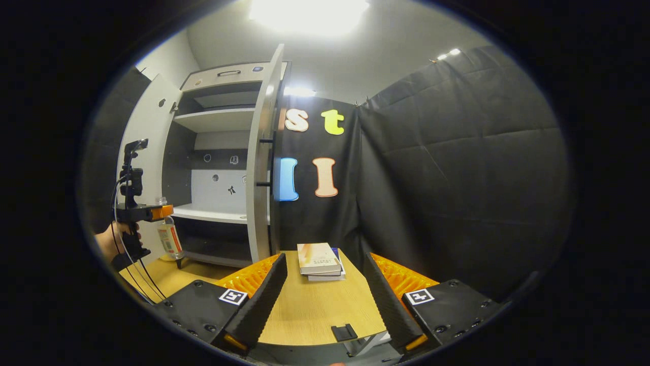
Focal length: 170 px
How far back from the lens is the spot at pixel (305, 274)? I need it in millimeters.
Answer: 587 millimeters
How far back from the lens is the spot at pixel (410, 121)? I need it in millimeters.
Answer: 754 millimeters
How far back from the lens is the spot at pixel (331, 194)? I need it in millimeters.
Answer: 1126 millimeters
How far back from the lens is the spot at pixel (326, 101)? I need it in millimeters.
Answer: 1233 millimeters
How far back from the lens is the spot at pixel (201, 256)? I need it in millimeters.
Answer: 487 millimeters
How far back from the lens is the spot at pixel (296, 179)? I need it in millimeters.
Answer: 1034 millimeters
